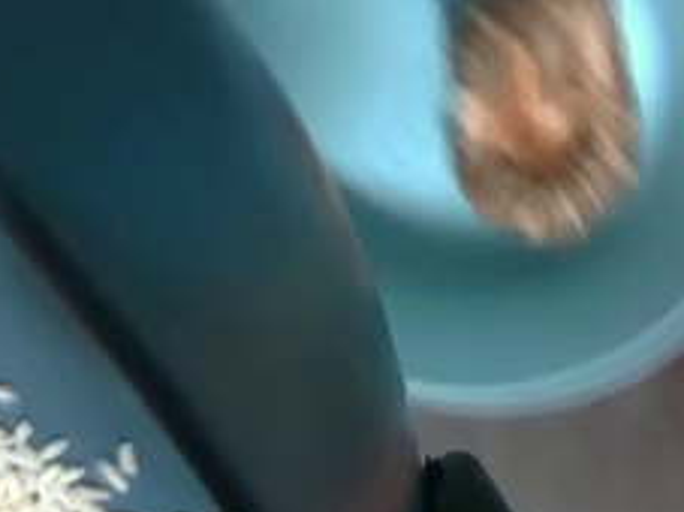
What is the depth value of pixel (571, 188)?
21.1 centimetres
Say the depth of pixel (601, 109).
20.5 centimetres
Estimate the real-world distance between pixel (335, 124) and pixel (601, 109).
6.1 centimetres
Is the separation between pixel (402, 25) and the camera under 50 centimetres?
yes
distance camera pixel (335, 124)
22.6 centimetres
